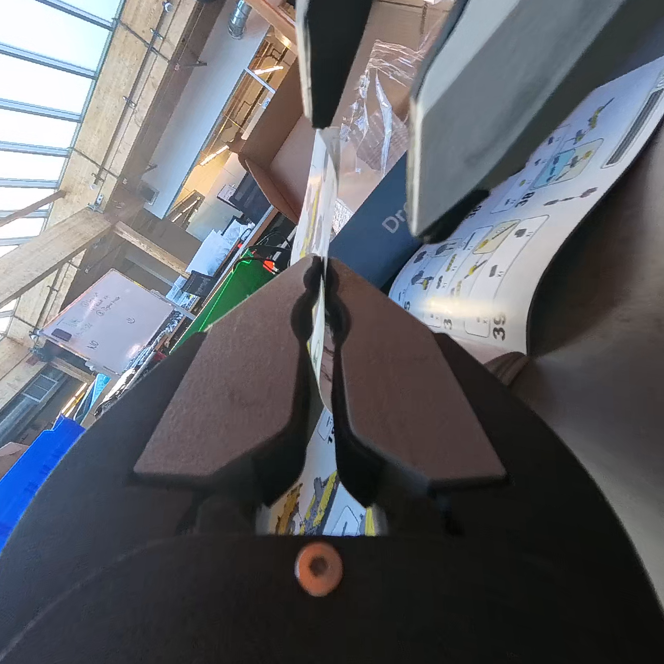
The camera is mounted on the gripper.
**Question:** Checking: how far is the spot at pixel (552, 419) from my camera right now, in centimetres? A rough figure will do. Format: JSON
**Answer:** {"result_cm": 14}

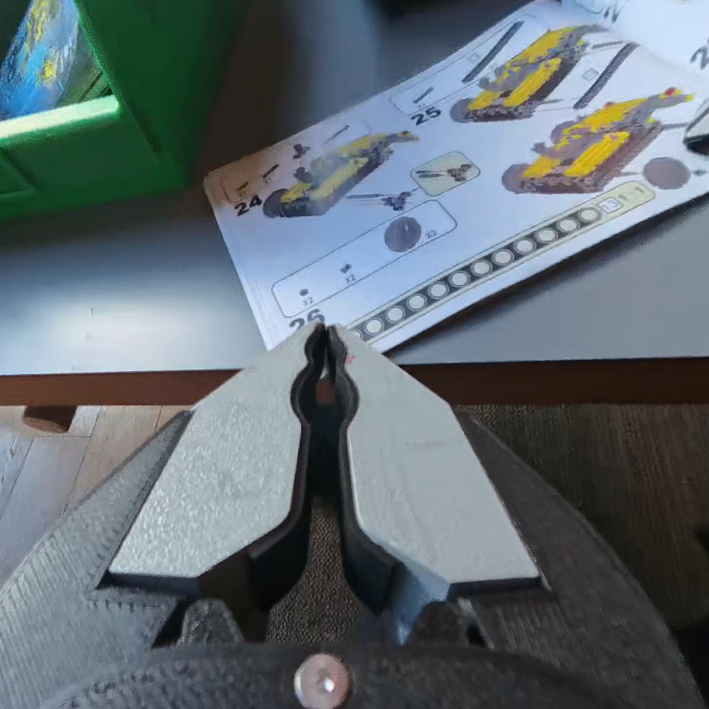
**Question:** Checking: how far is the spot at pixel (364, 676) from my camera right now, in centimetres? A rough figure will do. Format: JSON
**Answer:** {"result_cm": 5}

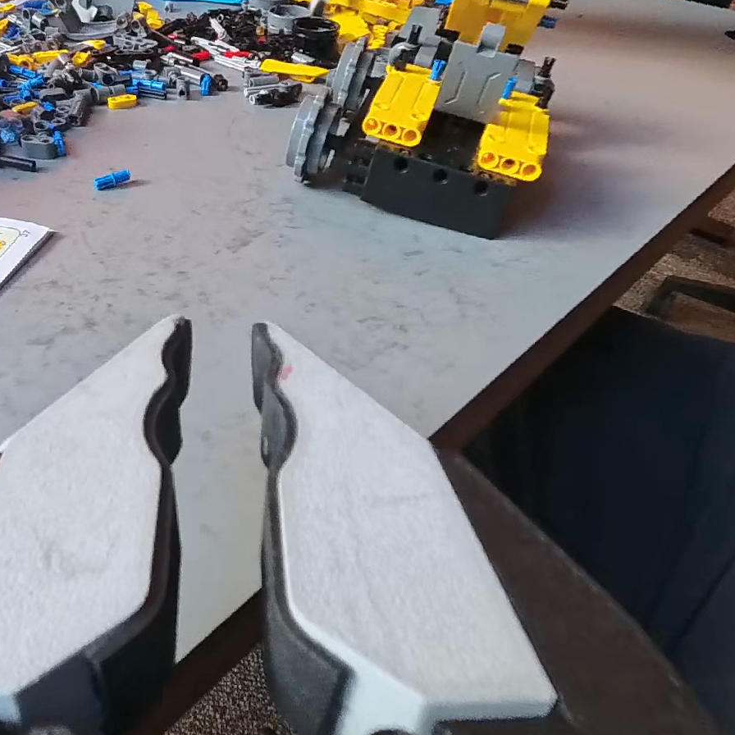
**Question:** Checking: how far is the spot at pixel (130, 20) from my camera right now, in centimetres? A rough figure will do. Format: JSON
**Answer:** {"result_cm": 40}

